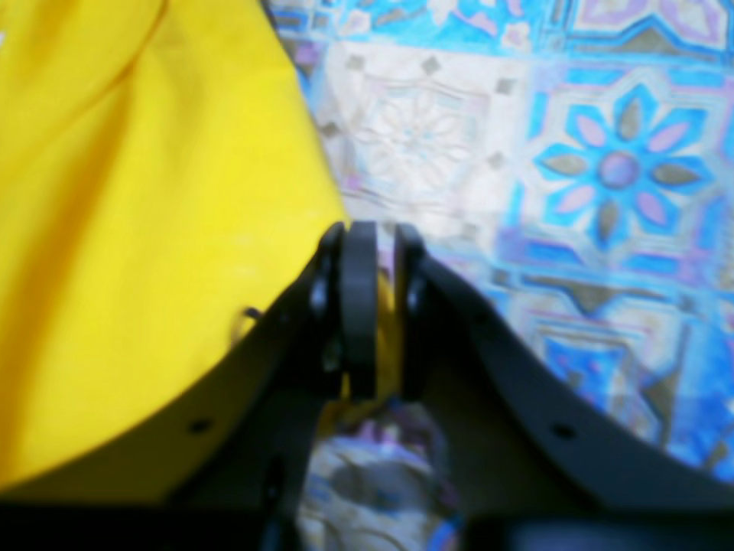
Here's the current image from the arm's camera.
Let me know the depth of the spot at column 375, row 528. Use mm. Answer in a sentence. It's 167 millimeters away.
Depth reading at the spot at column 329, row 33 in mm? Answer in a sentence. It's 193 millimeters away.
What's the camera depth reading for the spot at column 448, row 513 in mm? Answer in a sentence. I'd say 165 millimeters.
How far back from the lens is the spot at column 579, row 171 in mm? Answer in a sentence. I'd estimate 170 millimeters.
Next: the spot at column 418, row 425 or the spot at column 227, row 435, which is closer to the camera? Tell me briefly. Looks like the spot at column 227, row 435.
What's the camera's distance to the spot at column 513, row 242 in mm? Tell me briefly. About 172 millimeters.
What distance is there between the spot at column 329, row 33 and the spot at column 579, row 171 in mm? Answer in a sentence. They're about 127 millimeters apart.
